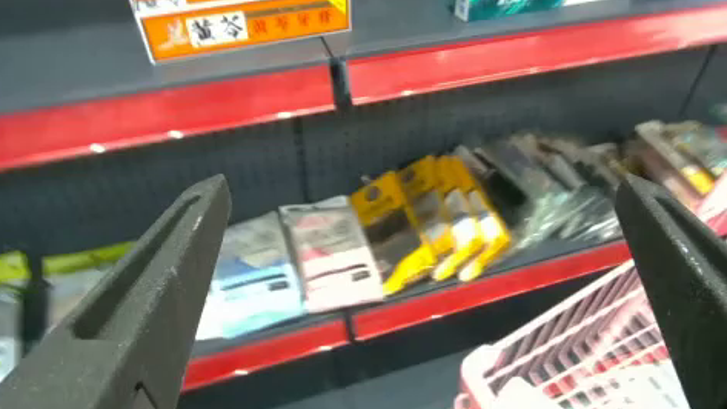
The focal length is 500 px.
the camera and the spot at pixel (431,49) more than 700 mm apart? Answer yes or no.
no
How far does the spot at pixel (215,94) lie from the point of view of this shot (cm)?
44.5 cm
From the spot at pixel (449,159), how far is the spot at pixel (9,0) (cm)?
65.5 cm
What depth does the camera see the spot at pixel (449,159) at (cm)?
90.2 cm
